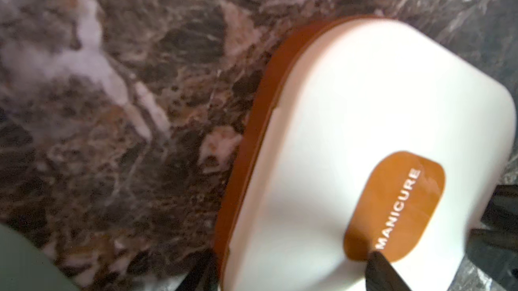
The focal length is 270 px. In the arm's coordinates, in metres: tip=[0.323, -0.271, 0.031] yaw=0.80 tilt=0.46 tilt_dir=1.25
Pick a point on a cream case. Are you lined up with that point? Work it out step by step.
Cream case: at (349, 115)
Spot straight below the gripper: (290, 266)
Gap right in the image ≈ 0.011 m
Gap up in the image ≈ 0.055 m
Image right, in the arm's axes = (cos(yaw), sin(yaw)) = (cos(0.80), sin(0.80)) = (0.697, 0.717)
Image up, in the arm's axes = (-sin(yaw), cos(yaw)) = (-0.717, 0.697)
Move = gap right * image right + gap up * image up = 0.011 * (0.697, 0.717) + 0.055 * (-0.717, 0.697) = (-0.032, 0.046) m
Goal = tip + move = (0.323, -0.271) + (-0.032, 0.046) = (0.291, -0.225) m
Distance to move = sqrt((-0.032)^2 + 0.046^2) = 0.056 m
Lined up (within 0.02 m)? 0.056 >= 0.02, so no
